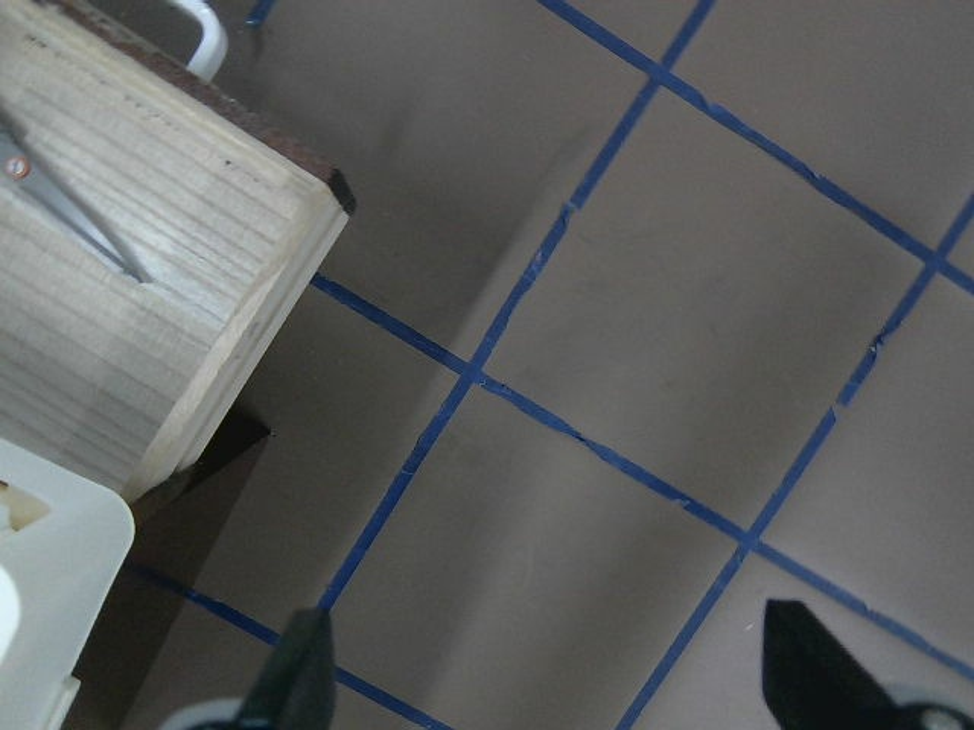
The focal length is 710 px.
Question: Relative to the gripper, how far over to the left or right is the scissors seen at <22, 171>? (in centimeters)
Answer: Roughly 25.1 centimeters to the left.

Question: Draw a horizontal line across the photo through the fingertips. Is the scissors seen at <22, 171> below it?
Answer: No.

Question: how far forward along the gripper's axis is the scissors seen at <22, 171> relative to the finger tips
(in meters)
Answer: Still 0.213 meters.

